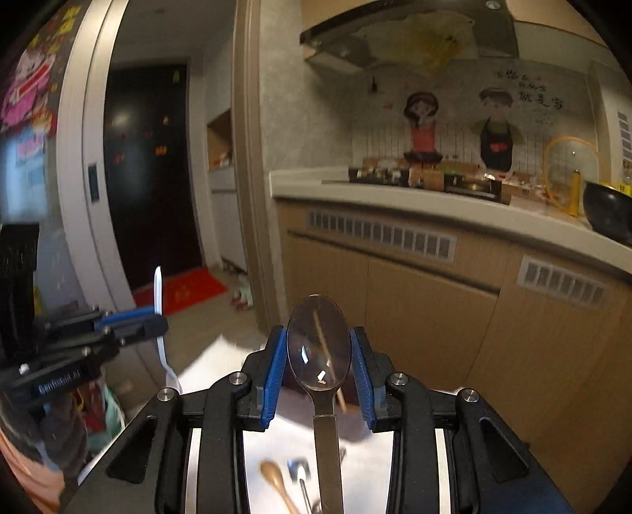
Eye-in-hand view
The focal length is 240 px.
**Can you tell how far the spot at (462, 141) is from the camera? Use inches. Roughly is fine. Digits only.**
35

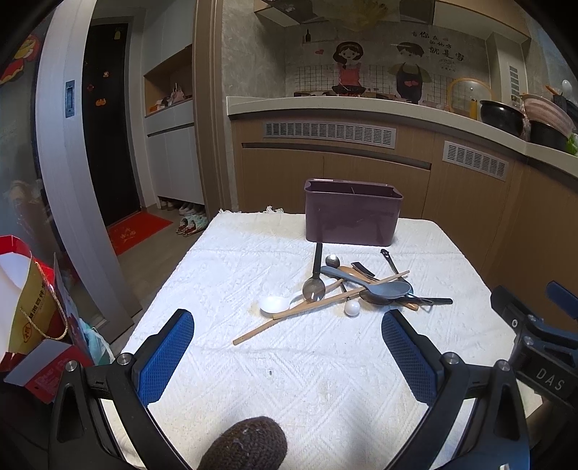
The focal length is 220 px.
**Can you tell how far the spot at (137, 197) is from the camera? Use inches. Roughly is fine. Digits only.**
77

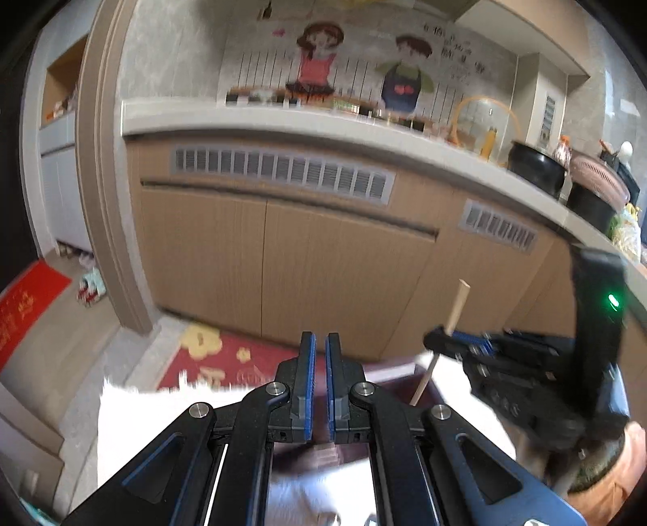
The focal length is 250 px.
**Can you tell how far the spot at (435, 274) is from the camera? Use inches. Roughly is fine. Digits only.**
26

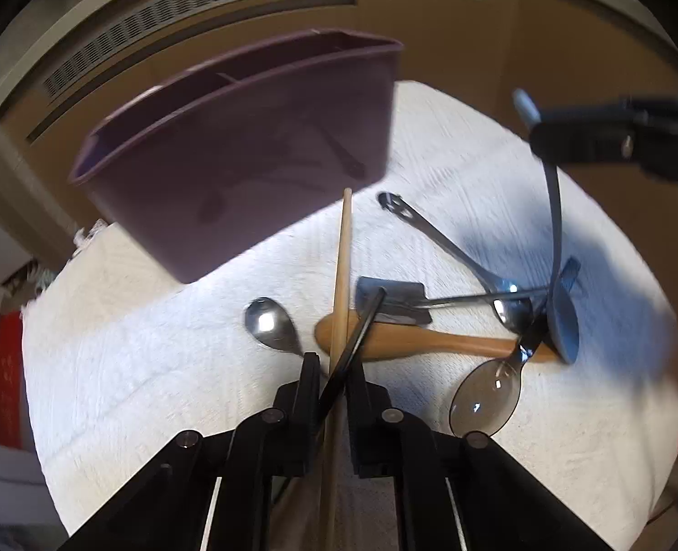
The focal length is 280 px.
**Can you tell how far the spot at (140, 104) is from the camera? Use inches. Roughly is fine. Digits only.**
5

